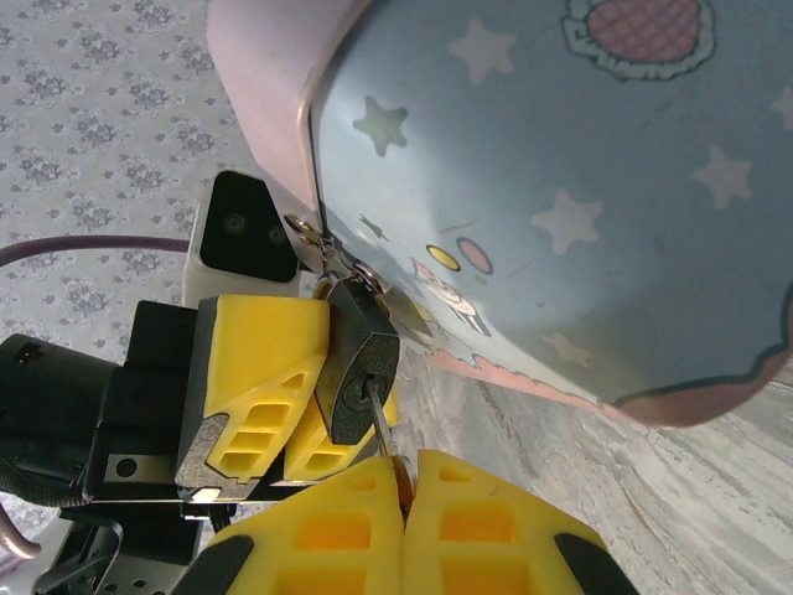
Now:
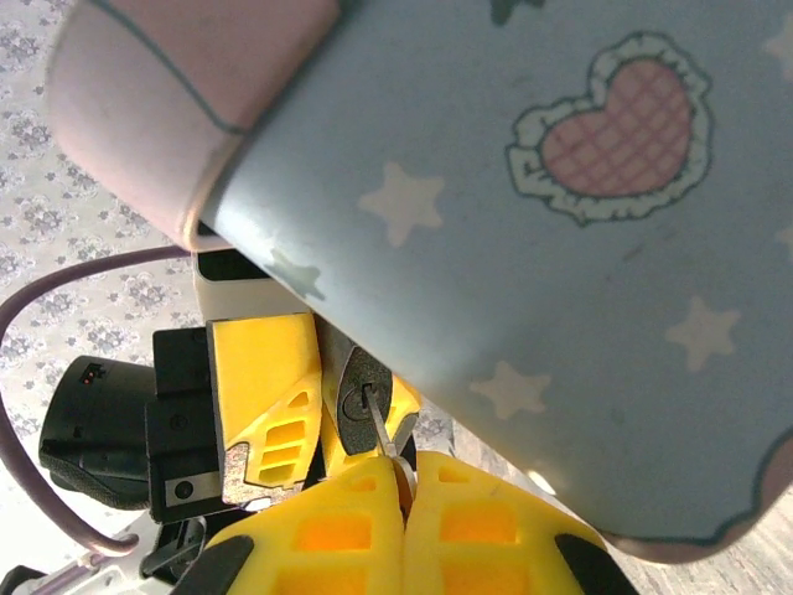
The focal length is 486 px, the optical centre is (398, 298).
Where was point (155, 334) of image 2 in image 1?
[148, 306]
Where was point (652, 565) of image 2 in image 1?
hidden
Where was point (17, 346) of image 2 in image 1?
out of view
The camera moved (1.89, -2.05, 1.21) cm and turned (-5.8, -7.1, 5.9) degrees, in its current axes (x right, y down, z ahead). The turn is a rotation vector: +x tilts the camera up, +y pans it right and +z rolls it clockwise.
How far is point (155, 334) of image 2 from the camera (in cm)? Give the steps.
In image 1: (148, 306)
Lens distortion: small
With the camera's turn undone = (148, 306) rotated by (5.8, 7.1, -5.9) degrees = (219, 279)
Disparity in x = 219 - 155 = 64 px
Pixels from centre = 219 - 398 = -179 px
Depth = (focal length * move right - pixels from centre * move ahead) / disparity = (486 * 1.89 - (-179) * 1.21) / 64 = (918.54 - (-216.59)) / 64 = 1135.13 / 64 = 17.7 cm
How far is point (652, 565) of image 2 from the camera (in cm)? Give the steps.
In image 1: hidden, so can't triangulate
Estimated depth ~ 20.6 cm
